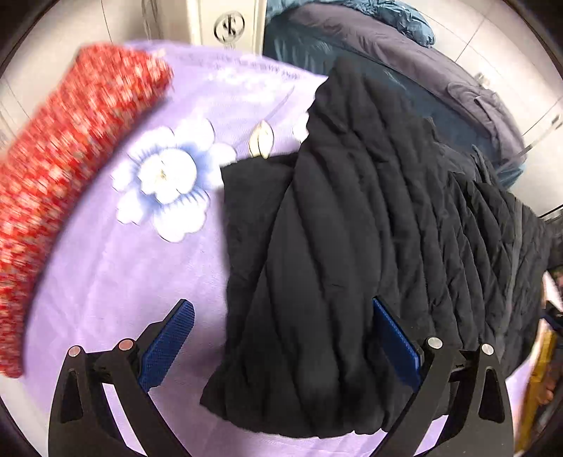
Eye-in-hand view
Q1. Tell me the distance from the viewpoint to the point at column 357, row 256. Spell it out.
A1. One hundred nine millimetres.

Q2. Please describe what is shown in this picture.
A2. A crumpled black garment or cloth lies on a lilac floral sheet beside a red patterned fabric item, with black gripper fingers with blue pads visible at the lower edge.

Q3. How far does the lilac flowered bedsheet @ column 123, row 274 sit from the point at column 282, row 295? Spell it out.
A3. One hundred forty-nine millimetres.

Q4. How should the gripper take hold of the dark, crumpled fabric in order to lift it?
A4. Pinch a raised fold, then lift gently.

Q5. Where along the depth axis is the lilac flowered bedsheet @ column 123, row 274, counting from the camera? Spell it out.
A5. One hundred fifty-three millimetres.

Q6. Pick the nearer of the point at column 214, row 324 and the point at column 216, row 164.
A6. The point at column 214, row 324.

